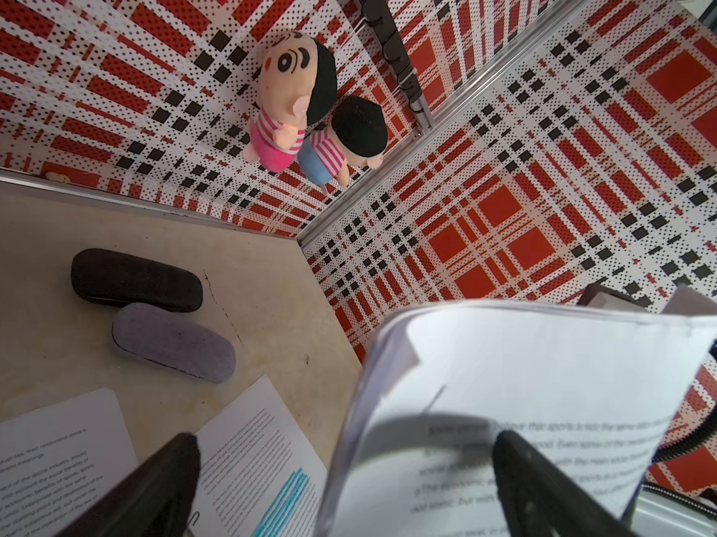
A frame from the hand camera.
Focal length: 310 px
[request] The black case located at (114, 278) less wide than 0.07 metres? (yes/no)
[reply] Yes.
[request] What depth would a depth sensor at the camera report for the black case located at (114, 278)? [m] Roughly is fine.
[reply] 0.37 metres.
